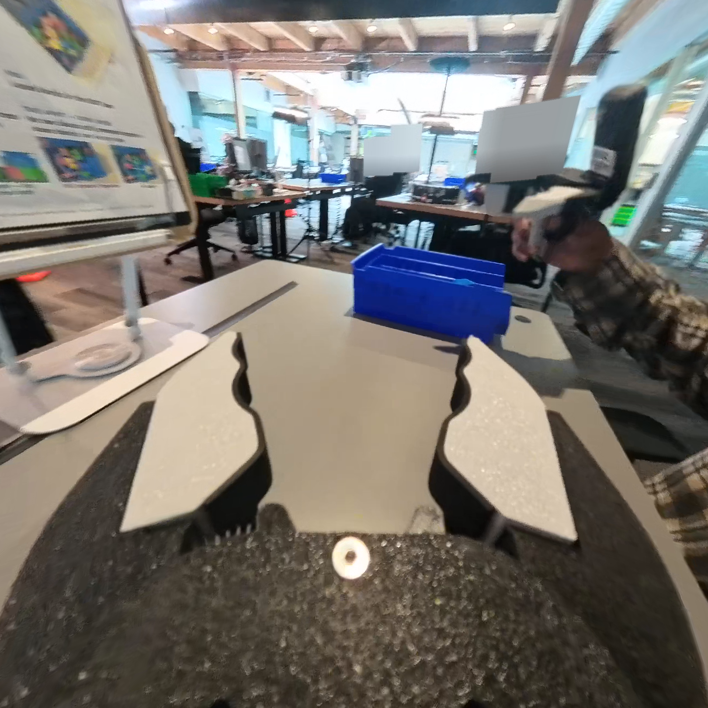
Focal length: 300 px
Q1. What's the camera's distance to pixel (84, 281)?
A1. roughly 245.4 centimetres

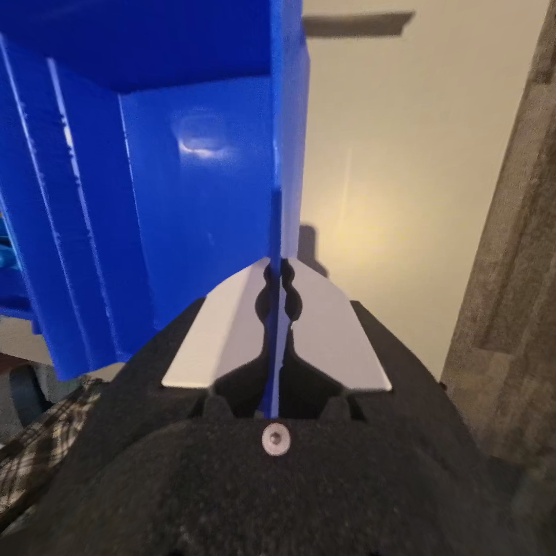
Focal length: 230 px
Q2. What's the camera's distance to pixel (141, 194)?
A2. roughly 23.9 centimetres

